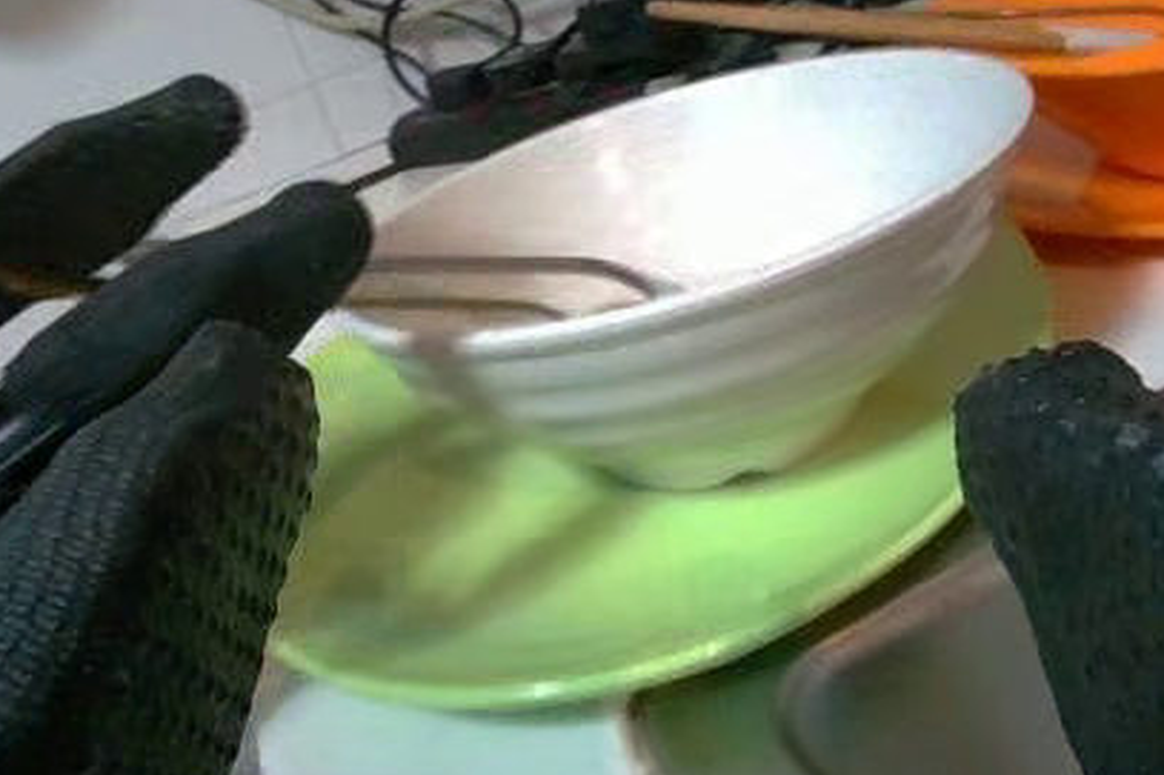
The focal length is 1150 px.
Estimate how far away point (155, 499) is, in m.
0.071
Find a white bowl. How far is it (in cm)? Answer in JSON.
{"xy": [813, 195], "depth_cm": 28.5}
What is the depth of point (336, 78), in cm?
79.4
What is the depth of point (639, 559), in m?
0.227
